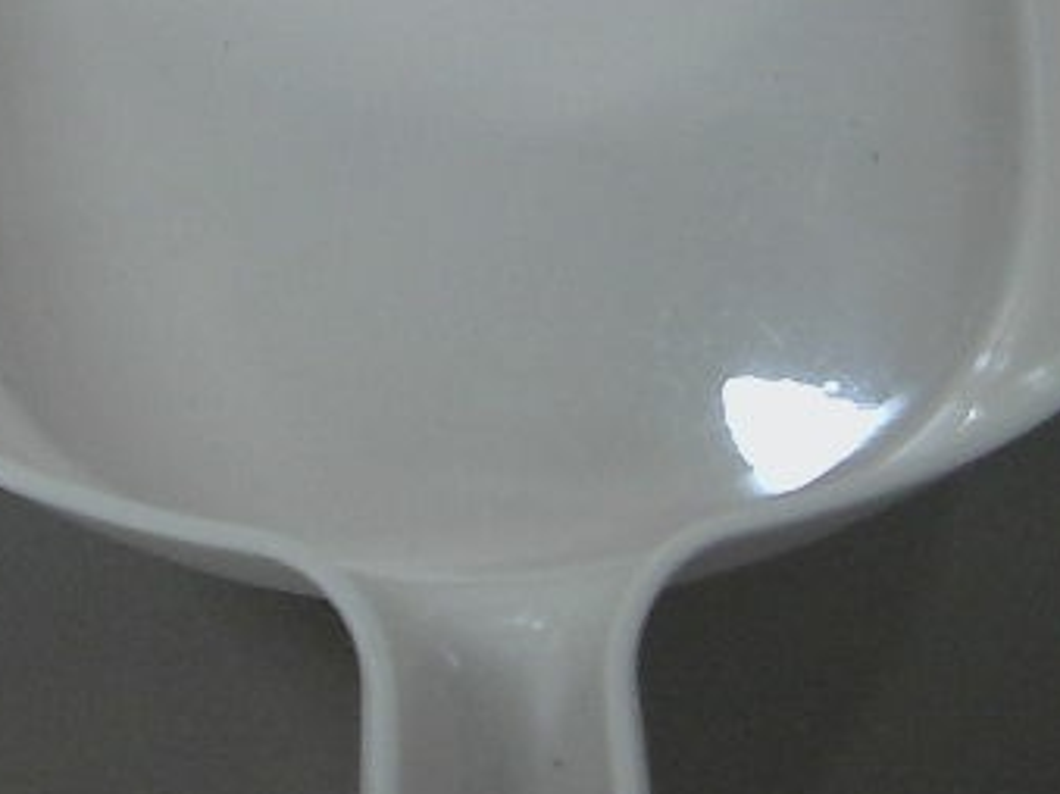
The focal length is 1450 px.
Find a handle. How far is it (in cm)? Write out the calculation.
Position in the image: (504, 748)
Opposite edges: (363, 778), (641, 765)
Apparent span = √((641 − 363)² + (778 − 765)²) = 278 px
Physical span ≈ 2.8 cm
Depth = focal length × physical span / apparent span = 1450 × 2.8 / 278 = 14.6 cm
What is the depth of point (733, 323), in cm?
26.2
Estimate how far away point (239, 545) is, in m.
0.16
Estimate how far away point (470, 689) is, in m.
0.16
